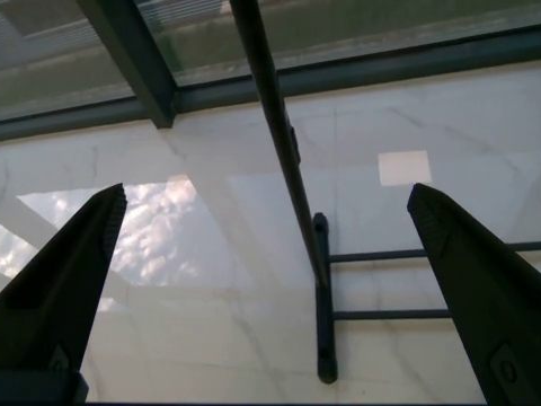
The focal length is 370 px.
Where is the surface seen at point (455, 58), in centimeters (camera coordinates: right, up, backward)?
(54.3, 42.8, -113.7)

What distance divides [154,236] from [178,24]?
0.697 metres

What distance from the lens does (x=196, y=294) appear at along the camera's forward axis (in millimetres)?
931

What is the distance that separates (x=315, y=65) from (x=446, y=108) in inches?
16.84

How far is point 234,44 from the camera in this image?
1205 mm

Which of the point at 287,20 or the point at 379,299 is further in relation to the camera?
the point at 287,20

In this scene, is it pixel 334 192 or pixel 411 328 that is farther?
pixel 334 192

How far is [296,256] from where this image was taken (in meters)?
0.937

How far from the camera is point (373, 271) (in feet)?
2.870

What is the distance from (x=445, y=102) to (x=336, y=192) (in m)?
0.432

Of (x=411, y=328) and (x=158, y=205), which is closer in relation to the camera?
(x=411, y=328)

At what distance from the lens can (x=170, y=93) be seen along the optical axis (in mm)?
1316

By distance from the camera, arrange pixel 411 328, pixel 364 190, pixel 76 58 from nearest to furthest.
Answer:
pixel 411 328 → pixel 364 190 → pixel 76 58

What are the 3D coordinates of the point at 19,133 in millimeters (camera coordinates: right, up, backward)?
(-1073, 298, -1473)

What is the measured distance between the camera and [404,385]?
72.9cm

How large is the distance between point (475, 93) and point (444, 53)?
15.4 cm

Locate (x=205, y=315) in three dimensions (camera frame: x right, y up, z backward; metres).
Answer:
(-0.161, -0.277, -0.895)

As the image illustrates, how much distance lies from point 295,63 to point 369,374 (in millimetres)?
972

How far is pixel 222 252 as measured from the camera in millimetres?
989

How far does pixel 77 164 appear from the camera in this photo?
4.379ft

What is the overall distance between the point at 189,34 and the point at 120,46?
245mm

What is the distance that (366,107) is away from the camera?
1.170m

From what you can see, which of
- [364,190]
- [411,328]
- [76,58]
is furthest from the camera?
[76,58]
